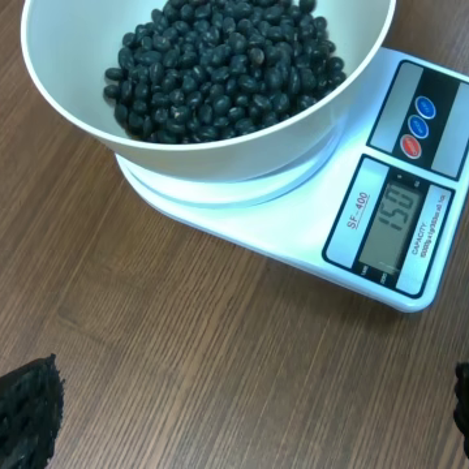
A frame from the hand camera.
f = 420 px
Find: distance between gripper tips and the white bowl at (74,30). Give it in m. 0.21 m
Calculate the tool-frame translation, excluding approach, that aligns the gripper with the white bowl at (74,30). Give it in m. Left 0.10 m, up 0.07 m
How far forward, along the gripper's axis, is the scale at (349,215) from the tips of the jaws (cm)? 14 cm
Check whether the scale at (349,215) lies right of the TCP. Yes
